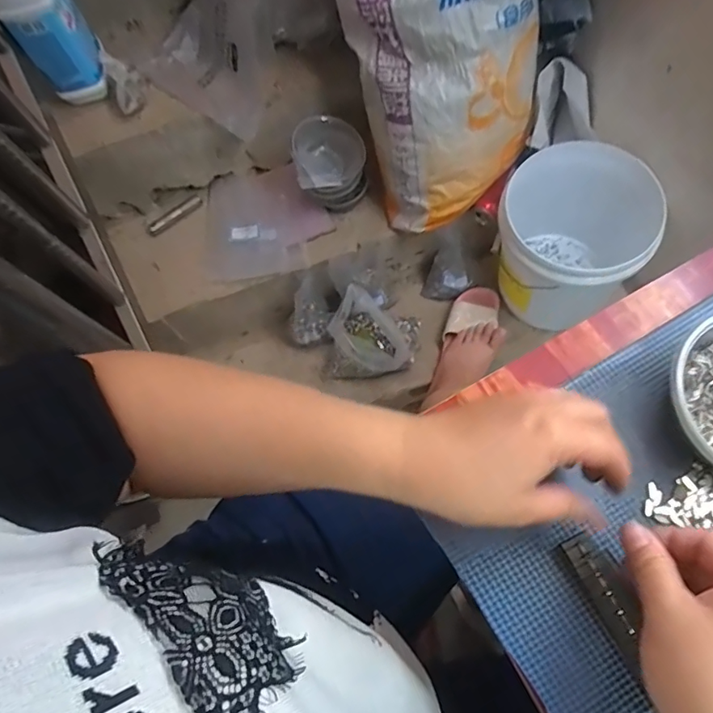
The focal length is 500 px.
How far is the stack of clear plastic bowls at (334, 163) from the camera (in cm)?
90.5
